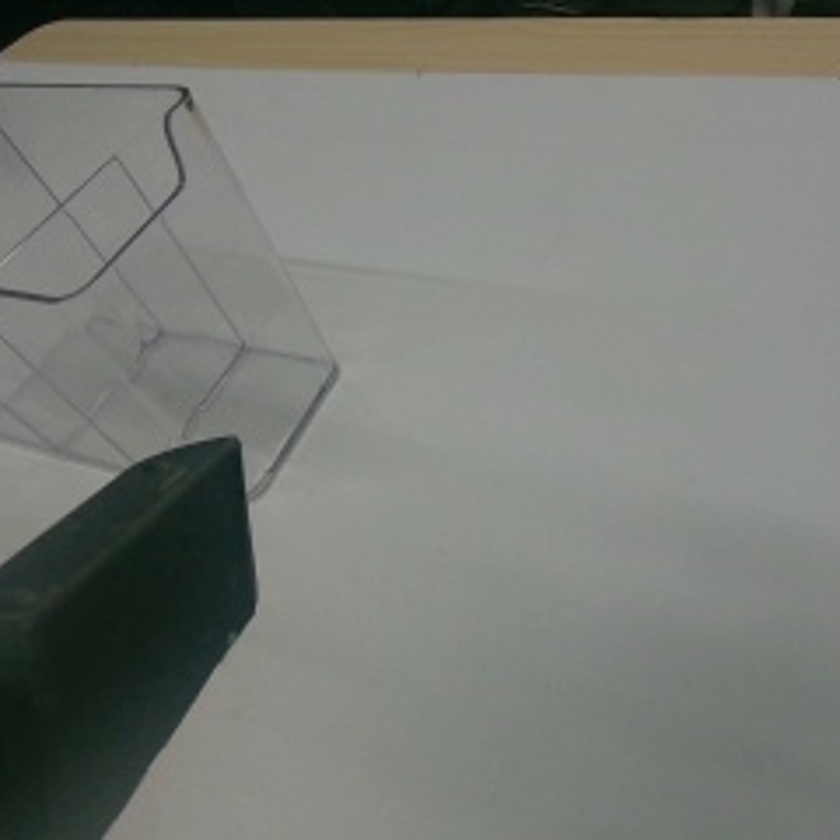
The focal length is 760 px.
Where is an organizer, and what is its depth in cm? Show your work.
Pixel: (26, 201)
Edges: (61, 85), (61, 453)
Apparent span = 453 - 85 = 368 px
True span ≈ 11.3 cm
Distance from the camera = focal length × true span / apparent span = 760 × 11.3 / 368 = 23.3 cm
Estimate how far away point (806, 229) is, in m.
0.260
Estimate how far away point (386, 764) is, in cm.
17.6
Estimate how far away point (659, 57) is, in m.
0.369
